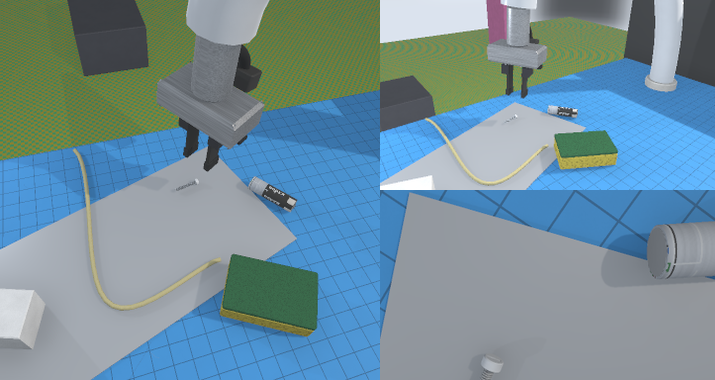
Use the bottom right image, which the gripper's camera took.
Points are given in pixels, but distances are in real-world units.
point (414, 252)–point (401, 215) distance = 16 millimeters
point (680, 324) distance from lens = 161 millimeters
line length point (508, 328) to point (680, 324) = 76 millimeters
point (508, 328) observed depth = 154 millimeters
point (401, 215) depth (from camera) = 143 millimeters
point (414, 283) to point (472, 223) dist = 37 millimeters
